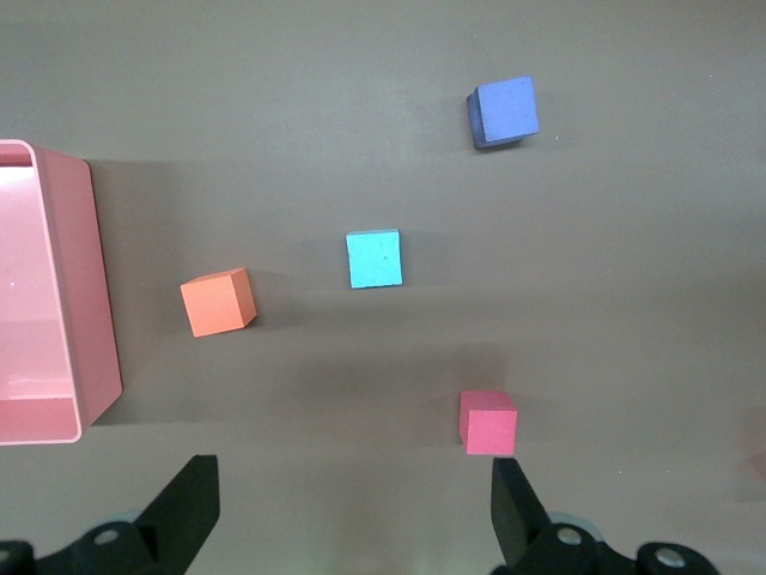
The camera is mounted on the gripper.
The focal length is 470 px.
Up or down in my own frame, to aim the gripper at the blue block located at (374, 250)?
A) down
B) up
B) up
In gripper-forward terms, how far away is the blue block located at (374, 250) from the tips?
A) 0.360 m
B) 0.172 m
A) 0.360 m
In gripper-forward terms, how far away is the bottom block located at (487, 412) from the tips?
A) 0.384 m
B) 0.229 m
A) 0.384 m
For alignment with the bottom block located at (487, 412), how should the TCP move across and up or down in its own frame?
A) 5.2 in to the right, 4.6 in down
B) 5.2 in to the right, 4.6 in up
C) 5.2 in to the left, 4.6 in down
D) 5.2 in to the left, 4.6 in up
A) 5.2 in to the right, 4.6 in down
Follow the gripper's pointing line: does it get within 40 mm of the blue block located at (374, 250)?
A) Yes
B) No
B) No
